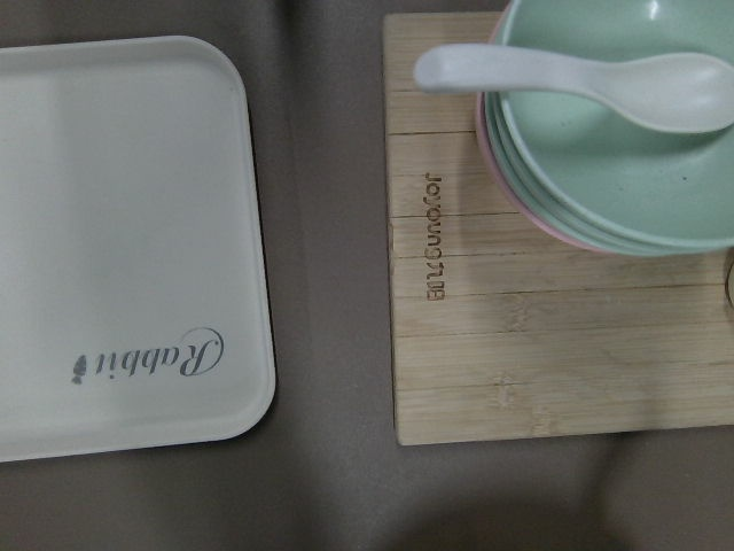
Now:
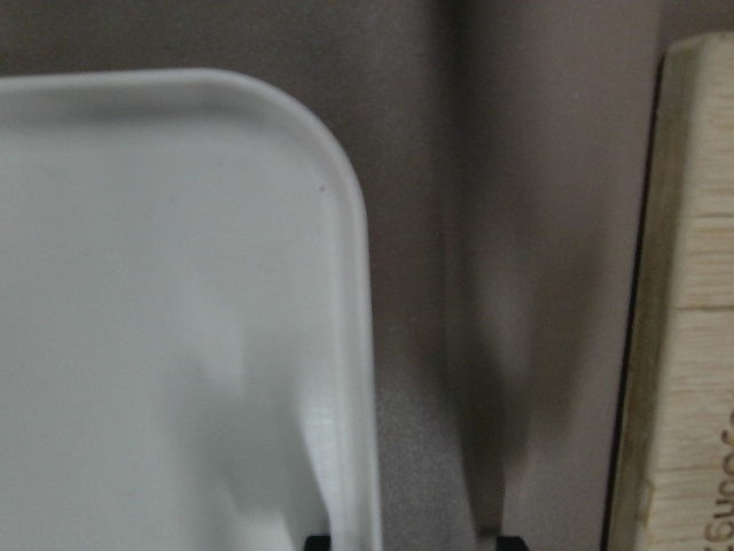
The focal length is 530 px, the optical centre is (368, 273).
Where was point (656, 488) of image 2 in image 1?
[394, 227]
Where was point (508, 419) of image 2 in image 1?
[328, 204]
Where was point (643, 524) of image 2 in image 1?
[392, 248]
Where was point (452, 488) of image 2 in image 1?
[302, 242]
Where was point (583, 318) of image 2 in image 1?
[360, 151]
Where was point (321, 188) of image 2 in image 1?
[230, 89]
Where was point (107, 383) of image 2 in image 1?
[133, 182]
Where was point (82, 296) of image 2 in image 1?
[124, 139]
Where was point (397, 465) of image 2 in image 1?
[273, 228]
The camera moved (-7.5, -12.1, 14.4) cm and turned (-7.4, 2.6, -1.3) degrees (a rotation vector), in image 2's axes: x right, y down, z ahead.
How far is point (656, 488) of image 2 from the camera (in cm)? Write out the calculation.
Match in image 1: (394, 227)
Lens distortion: small
Without the rotation = (394, 227) rotated by (7.4, -2.6, 1.3) degrees = (372, 157)
Disparity in y = 157 − 488 = -331 px
Pixels from centre = 157 − 273 = -116 px
Depth = (focal length × move down − pixels from centre × move ahead) ÷ disparity = (530 × (-12.1) − (-116) × 14.4) ÷ (-331) = (-6413 − (-1670.4)) ÷ (-331) = -4742.6 ÷ (-331) = 14.3 cm
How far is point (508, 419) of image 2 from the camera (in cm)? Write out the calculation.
Match in image 1: (328, 204)
Lens distortion: small
Without the rotation = (328, 204) rotated by (7.4, -2.6, 1.3) degrees = (305, 131)
Disparity in y = 131 − 419 = -288 px
Pixels from centre = 131 − 273 = -142 px
Depth = (focal length × move down − pixels from centre × move ahead) ÷ disparity = (530 × (-12.1) − (-142) × 14.4) ÷ (-288) = (-6413 − (-2044.8)) ÷ (-288) = -4368.2 ÷ (-288) = 15.2 cm
